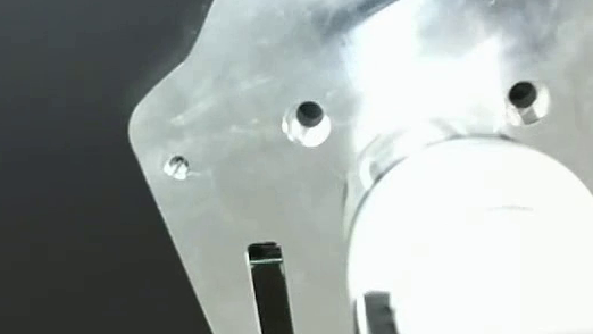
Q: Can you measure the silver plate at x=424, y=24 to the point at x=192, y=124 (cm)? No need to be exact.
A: 8 cm.
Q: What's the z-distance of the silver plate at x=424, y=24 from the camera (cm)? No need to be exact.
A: 26 cm.
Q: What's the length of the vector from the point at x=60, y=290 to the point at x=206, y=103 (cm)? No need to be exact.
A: 10 cm.
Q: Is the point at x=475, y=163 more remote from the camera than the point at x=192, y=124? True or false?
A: False.
